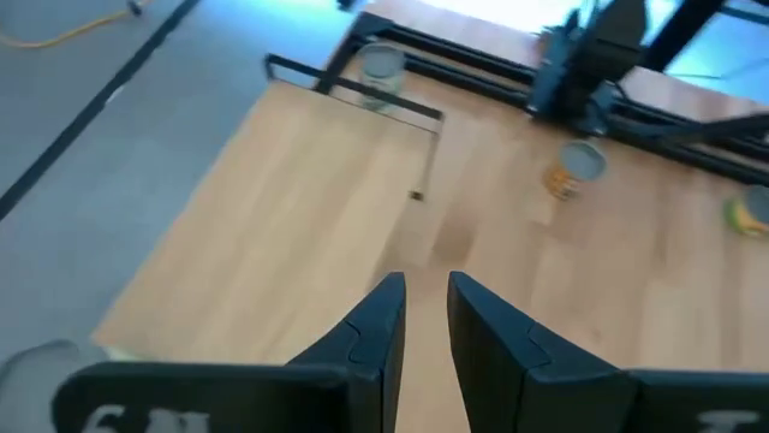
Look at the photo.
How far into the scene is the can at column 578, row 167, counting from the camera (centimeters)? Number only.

52.1

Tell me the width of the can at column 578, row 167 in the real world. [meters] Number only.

0.049

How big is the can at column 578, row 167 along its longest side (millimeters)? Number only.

85

